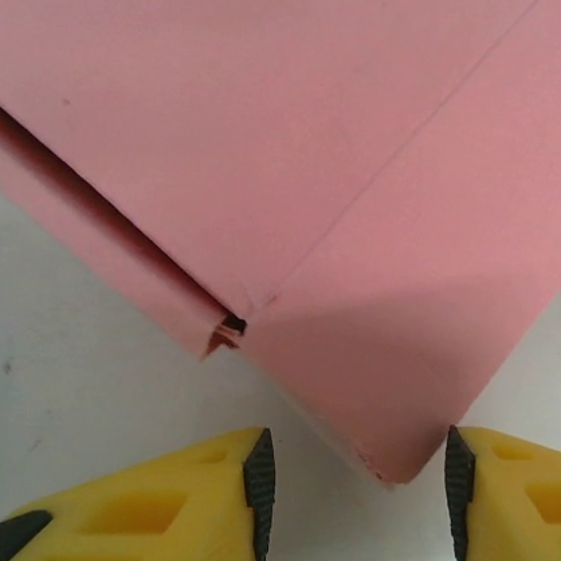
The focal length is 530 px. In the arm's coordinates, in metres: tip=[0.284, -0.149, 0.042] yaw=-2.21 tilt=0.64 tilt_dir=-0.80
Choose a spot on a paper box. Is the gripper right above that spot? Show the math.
Paper box: at (365, 204)
Spot straight below the gripper: (361, 453)
Error right in the picture: about 0.000 m
Error up in the picture: about 0.042 m
Picture right, in the arm's axes = (cos(yaw), sin(yaw)) = (cos(-2.21), sin(-2.21)) = (-0.597, -0.803)
Picture up, in the arm's axes = (-sin(yaw), cos(yaw)) = (0.803, -0.597)
Move = error right * picture right + error up * picture up = 0.000 * (-0.597, -0.803) + 0.042 * (0.803, -0.597) = (0.034, -0.025) m
Goal = tip + move = (0.284, -0.149) + (0.034, -0.025) = (0.318, -0.174) m
Length of the move = sqrt(0.034^2 + (-0.025)^2) = 0.042 m
Lined up (within 0.02 m)? 0.042 >= 0.02, so no
